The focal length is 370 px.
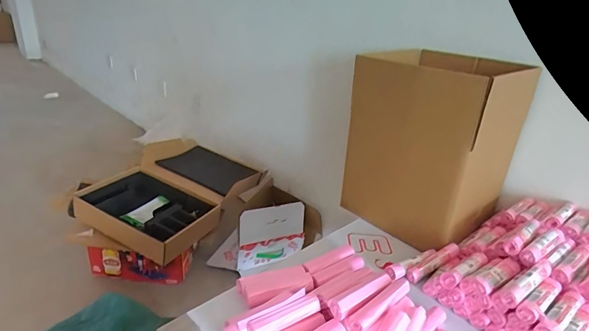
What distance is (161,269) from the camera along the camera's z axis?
4.177ft

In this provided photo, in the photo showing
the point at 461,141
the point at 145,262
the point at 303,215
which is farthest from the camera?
the point at 303,215

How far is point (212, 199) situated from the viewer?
1401 millimetres

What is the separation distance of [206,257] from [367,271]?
88.6 cm

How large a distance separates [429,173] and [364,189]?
17.1cm

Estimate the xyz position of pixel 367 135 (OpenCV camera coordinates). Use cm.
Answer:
(17.0, -6.9, 85.6)

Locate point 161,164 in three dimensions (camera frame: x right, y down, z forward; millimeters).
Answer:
(-527, -5, 1465)

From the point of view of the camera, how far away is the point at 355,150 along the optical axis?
882mm

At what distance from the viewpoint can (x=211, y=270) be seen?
4.647ft

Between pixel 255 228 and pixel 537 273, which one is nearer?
pixel 537 273

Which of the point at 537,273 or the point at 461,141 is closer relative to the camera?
the point at 537,273

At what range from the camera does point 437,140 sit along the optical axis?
2.411 ft

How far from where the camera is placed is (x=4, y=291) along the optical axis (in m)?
1.411

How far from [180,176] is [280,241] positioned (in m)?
0.458

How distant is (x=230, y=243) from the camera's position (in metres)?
1.462

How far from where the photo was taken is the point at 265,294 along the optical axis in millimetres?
636

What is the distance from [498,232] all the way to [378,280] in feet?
1.092

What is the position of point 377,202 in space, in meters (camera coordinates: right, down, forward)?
(0.195, 0.087, 0.863)

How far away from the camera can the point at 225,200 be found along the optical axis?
4.164ft

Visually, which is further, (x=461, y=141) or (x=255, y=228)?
(x=255, y=228)

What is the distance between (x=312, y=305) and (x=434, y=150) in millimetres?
393

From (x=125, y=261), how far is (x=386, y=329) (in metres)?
1.019

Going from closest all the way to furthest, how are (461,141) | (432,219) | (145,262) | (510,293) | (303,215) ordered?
(510,293) < (461,141) < (432,219) < (145,262) < (303,215)
